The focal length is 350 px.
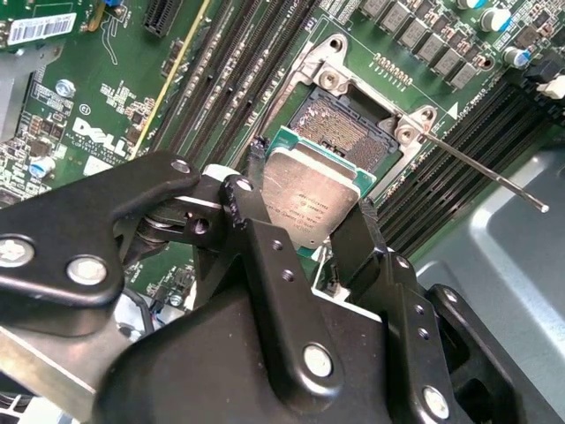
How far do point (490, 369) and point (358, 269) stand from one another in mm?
48

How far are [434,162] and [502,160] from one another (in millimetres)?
36

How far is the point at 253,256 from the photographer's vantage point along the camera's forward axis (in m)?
0.08

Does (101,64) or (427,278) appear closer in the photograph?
(101,64)

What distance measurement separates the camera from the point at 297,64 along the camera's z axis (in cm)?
15.4

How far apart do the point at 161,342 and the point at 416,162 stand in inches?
6.27

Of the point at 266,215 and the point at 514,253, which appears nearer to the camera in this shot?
the point at 266,215

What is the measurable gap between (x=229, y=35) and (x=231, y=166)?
2.41 inches

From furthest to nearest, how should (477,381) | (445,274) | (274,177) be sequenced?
(445,274) > (274,177) > (477,381)

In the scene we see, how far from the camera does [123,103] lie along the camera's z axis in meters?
0.16

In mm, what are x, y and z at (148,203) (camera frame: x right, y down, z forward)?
(-34, -2, 90)

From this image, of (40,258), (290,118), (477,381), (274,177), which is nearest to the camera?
(40,258)

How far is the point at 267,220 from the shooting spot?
0.10m

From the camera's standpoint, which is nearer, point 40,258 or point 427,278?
point 40,258

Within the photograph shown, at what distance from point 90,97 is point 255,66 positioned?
0.258 feet

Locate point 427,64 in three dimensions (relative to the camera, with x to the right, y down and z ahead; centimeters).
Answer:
(6.5, -6.5, 15.5)

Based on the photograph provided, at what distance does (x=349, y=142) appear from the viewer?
0.563 feet

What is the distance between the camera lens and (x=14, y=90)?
154 millimetres

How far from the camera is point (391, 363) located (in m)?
0.08

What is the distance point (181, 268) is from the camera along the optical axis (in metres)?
0.22

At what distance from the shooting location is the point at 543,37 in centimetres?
15.1

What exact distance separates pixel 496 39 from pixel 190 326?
170 mm

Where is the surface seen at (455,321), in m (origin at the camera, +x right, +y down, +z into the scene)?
(0.053, 0.034, 0.106)
